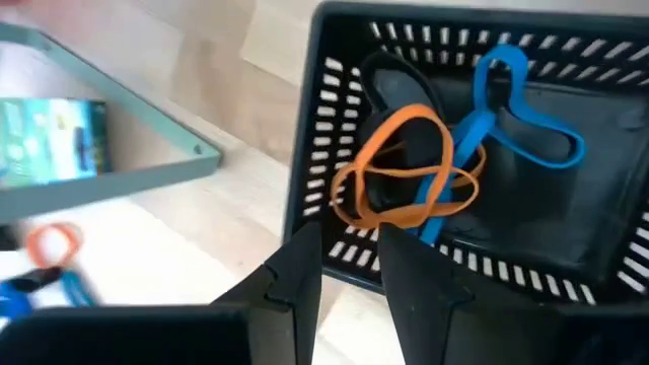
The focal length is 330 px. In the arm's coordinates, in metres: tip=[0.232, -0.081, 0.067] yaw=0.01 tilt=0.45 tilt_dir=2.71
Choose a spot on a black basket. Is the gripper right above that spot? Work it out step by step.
Black basket: pixel (586, 51)
Spot straight below the gripper: (394, 196)
Offset right in the picture ≈ 0.068 m
Offset up in the picture ≈ 0.061 m
Picture right, in the arm's axes = (cos(yaw), sin(yaw)) = (cos(0.01), sin(0.01)) = (1.000, 0.010)
Picture up, in the arm's axes = (-sin(yaw), cos(yaw)) = (-0.010, 1.000)
Move = offset right · picture right + offset up · picture up = 0.068 · (1.000, 0.010) + 0.061 · (-0.010, 1.000) = (0.067, 0.062) m
Target = tip + move = (0.232, -0.081) + (0.067, 0.062) = (0.299, -0.019) m
Distance to move = √(0.067² + 0.062²) = 0.091 m
Lined up (within 0.02 m)? 0.091 ≥ 0.02, so no
